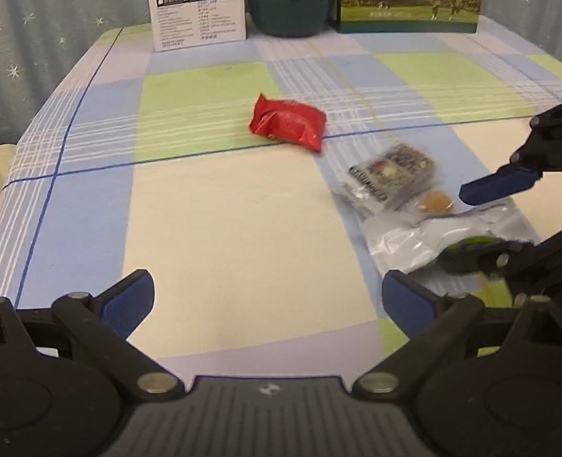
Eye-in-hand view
Report the depth value at the surface at column 32, row 116. Report lengths in cm. Leave out the unit.
69.8
what depth is the surface at column 297, row 434 at
Report lengths in cm. Leave out the unit.
5.3
Camera-to-surface at column 460, row 64 range? Report lengths in cm. Leave out the unit.
44.2
The surface at column 461, row 305 and the surface at column 432, row 31: which is further from the camera?
surface at column 432, row 31
How far away does the surface at column 25, row 303 sit from the point where this was shot? Report lengths in cm. Leave out the unit.
20.3
